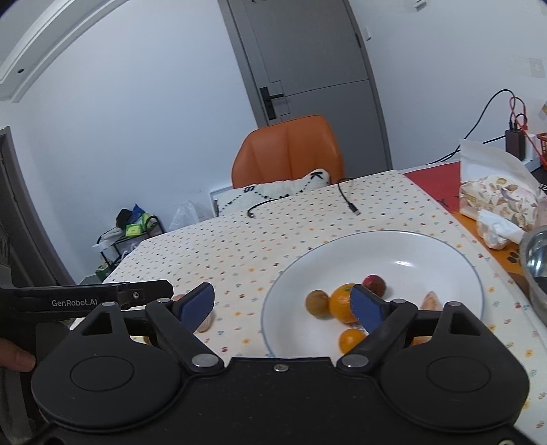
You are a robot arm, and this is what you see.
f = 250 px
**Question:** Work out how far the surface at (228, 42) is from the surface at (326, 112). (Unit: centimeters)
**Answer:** 84.5

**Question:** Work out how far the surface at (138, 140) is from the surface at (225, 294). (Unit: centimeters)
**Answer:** 181.6

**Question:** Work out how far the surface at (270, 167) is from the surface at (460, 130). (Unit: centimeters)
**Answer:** 81.9

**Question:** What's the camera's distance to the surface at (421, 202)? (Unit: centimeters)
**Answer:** 39.1

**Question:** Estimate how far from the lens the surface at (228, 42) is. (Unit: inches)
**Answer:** 54.4

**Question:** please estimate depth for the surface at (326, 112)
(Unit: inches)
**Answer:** 62.9

